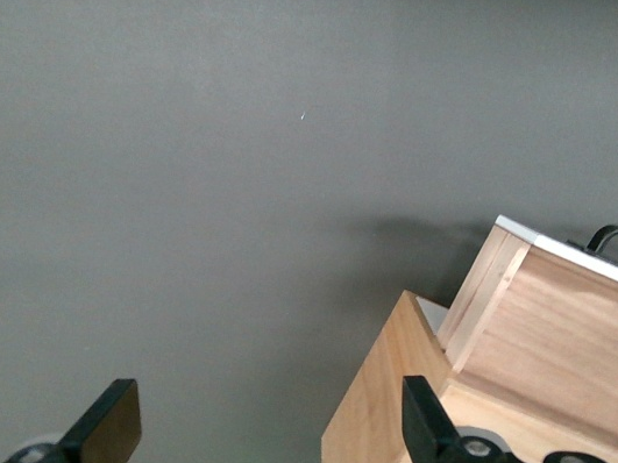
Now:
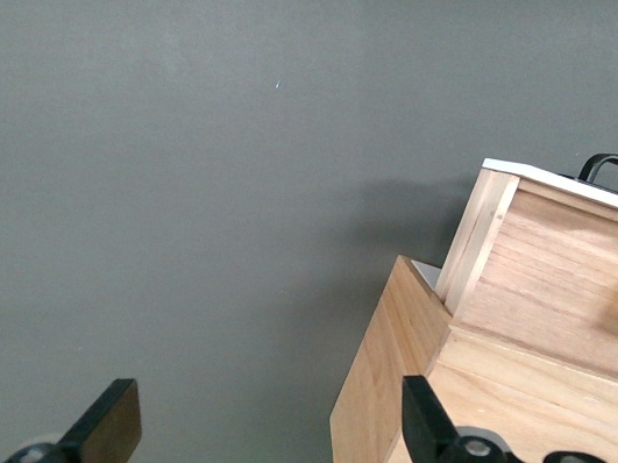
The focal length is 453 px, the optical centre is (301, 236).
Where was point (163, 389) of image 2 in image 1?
[164, 394]
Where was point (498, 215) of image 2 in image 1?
[506, 277]
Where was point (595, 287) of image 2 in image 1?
[592, 348]
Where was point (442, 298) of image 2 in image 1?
[444, 346]
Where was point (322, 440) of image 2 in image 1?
[313, 456]
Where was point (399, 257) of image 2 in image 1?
[405, 293]
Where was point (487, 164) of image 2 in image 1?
[500, 222]
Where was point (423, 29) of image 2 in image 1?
[450, 75]
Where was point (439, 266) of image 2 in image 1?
[444, 307]
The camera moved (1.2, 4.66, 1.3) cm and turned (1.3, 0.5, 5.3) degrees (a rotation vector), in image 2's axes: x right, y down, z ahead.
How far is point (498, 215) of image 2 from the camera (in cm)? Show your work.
Match in image 1: (506, 277)
Lens distortion: small
With the camera's turn undone = (506, 277) rotated by (-1.3, -0.5, -5.3) degrees = (505, 268)
Shift in y = 268 - 215 = 53 px
Pixels from centre = 268 - 236 = 32 px
Depth = (focal length × move down - pixels from centre × move ahead) / shift = (453 × 4.66 - 32 × 1.3) / 53 = (2110.98 - 41.6) / 53 = 2069.38 / 53 = 39.0 cm
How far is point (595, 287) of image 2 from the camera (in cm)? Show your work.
Match in image 1: (592, 348)
Lens distortion: small
With the camera's turn undone = (592, 348) rotated by (-1.3, -0.5, -5.3) degrees = (597, 331)
Shift in y = 331 - 287 = 44 px
Pixels from centre = 331 - 236 = 95 px
Depth = (focal length × move down - pixels from centre × move ahead) / shift = (453 × 4.66 - 95 × 1.3) / 44 = (2110.98 - 123.5) / 44 = 1987.48 / 44 = 45.2 cm
